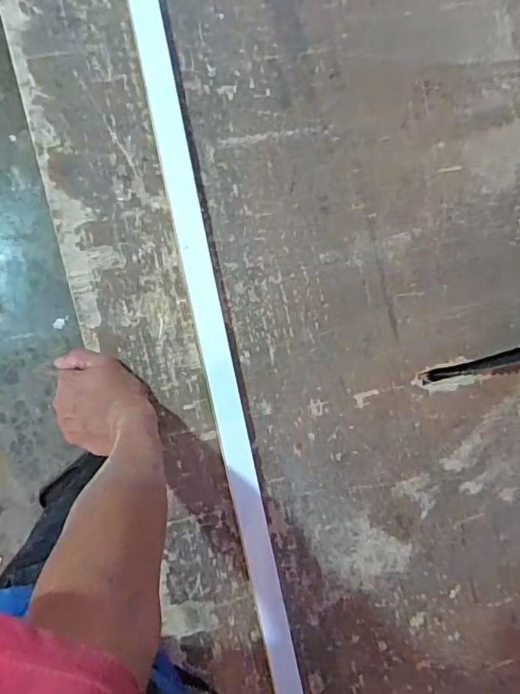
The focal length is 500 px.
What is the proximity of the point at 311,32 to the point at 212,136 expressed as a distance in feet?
0.558

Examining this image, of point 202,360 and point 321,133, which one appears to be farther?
point 321,133

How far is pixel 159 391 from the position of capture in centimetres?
55.0

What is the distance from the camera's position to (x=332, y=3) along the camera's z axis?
60.9 cm

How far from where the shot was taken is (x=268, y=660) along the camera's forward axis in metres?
0.563

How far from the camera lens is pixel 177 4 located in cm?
56.4

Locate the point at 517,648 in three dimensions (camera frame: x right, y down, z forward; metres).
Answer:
(0.331, 0.392, 0.653)

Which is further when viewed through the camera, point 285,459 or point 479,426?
point 479,426

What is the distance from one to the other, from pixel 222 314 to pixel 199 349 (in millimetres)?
46

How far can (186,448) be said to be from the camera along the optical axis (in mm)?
556

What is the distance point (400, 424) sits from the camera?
2.052 ft

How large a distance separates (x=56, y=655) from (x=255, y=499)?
371 mm

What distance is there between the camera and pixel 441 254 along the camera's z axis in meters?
0.640

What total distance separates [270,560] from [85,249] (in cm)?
40.0

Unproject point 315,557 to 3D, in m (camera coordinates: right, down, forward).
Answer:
(0.064, 0.253, 0.590)

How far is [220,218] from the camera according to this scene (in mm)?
573

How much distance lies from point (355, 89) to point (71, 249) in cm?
37.9

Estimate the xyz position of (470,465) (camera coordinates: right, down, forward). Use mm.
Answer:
(261, 152, 645)

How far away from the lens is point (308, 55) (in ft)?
1.985

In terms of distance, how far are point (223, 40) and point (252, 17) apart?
4.3cm

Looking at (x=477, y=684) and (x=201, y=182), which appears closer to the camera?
(x=201, y=182)
